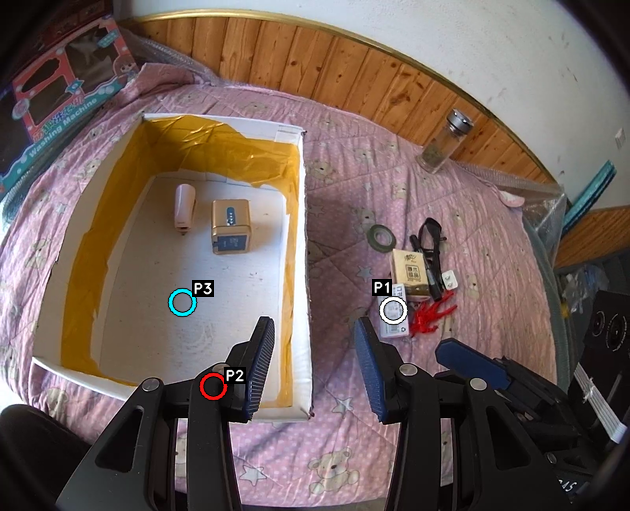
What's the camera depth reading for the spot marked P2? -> About 6.7 cm.
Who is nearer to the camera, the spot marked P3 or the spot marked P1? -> The spot marked P3.
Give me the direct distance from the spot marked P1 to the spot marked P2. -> About 27.0 cm.
